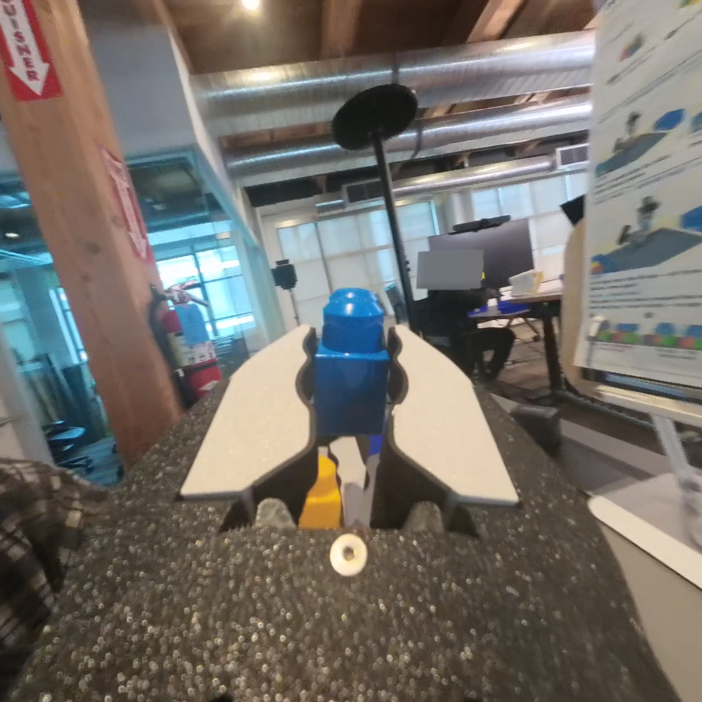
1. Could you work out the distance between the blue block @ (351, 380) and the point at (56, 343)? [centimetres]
That's roughly 571.4 cm.
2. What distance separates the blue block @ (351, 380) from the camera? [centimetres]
About 12.1 cm from the camera.
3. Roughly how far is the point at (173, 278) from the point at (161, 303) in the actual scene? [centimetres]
Roughly 459.6 cm.
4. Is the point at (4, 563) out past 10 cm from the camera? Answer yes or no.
yes
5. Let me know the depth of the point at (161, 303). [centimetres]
About 84.4 cm.
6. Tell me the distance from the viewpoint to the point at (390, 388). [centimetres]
It's roughly 10.6 cm from the lens.
